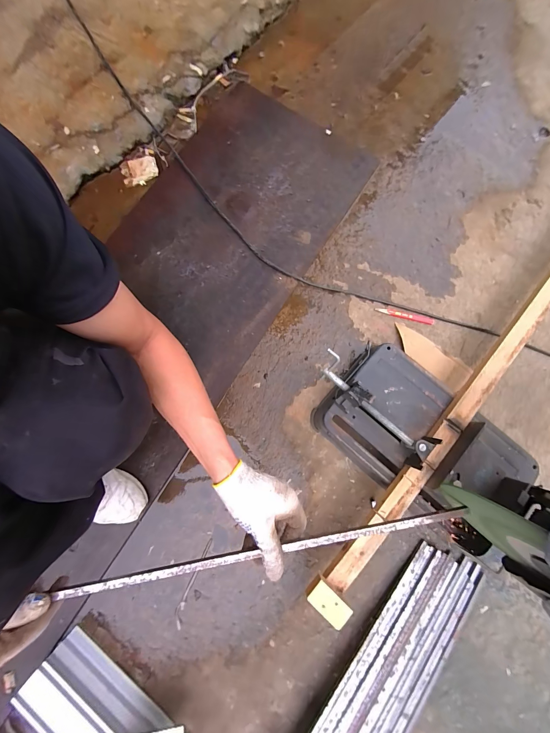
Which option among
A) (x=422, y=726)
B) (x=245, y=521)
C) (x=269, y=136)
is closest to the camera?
(x=245, y=521)

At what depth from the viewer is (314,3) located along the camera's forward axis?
0.85 m

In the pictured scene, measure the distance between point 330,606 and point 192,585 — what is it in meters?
0.31

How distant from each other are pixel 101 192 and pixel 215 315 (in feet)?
1.48

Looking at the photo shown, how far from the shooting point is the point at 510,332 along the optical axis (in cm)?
61.9

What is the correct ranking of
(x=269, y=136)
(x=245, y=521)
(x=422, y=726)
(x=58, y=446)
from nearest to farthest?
1. (x=58, y=446)
2. (x=245, y=521)
3. (x=422, y=726)
4. (x=269, y=136)

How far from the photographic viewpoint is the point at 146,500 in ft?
1.99

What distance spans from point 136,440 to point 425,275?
2.547 feet

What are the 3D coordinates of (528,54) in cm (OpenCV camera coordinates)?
(77.6, -95.7, 84.8)

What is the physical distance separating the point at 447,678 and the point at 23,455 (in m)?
0.90

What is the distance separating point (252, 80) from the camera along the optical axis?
0.81 meters

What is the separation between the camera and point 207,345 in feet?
2.26

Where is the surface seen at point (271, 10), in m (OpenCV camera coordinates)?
(-0.009, -1.009, 0.784)

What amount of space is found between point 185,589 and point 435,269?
38.78 inches

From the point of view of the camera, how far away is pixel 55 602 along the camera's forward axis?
34.7cm

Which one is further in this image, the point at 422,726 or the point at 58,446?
the point at 422,726

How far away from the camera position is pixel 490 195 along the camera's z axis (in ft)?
2.56

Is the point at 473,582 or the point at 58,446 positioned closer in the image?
the point at 58,446

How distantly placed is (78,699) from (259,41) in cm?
161.6

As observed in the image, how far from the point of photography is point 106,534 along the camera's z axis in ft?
2.05

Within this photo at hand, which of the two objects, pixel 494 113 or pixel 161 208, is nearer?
pixel 161 208

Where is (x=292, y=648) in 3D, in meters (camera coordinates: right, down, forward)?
(0.037, 0.606, 0.595)

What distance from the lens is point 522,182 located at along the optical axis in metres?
0.79
